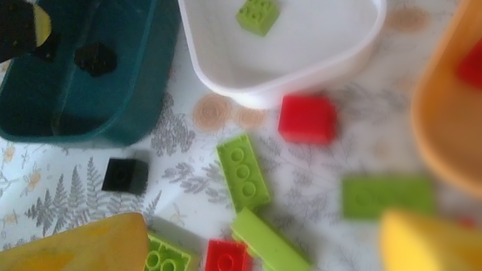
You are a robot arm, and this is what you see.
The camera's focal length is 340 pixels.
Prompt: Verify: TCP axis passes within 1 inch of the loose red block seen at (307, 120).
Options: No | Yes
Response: No

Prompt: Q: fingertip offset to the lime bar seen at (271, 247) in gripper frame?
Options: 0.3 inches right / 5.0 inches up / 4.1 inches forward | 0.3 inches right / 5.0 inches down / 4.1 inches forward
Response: 0.3 inches right / 5.0 inches down / 4.1 inches forward

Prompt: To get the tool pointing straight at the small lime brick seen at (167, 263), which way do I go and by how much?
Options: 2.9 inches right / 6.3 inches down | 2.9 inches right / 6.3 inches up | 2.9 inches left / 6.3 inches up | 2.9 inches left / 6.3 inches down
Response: 2.9 inches left / 6.3 inches down

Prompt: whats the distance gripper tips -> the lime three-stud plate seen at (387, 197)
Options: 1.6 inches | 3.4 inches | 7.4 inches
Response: 7.4 inches

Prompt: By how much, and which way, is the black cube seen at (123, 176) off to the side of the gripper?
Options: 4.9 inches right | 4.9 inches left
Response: 4.9 inches left

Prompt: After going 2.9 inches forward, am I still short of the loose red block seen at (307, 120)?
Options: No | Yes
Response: Yes

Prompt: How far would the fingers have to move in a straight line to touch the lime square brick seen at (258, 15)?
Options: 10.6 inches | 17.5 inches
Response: 10.6 inches

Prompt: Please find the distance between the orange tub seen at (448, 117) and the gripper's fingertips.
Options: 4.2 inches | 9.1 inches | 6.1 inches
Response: 9.1 inches

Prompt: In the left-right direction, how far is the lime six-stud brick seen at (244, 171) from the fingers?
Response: 0.5 inches left.

